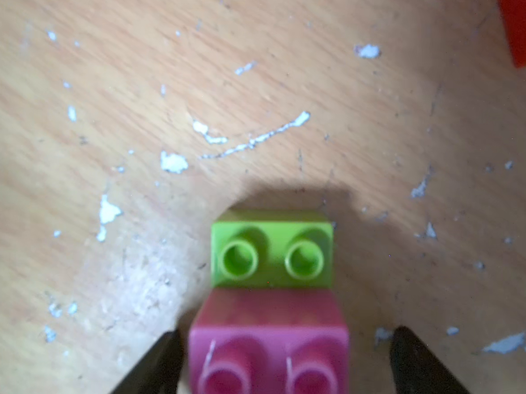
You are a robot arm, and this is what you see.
You point straight at the green brick located at (272, 249) after moving 0 centimetres left and 3 centimetres up.
To line the gripper up with the pink square lego brick located at (269, 338), it should move 0 centimetres left and 3 centimetres up.
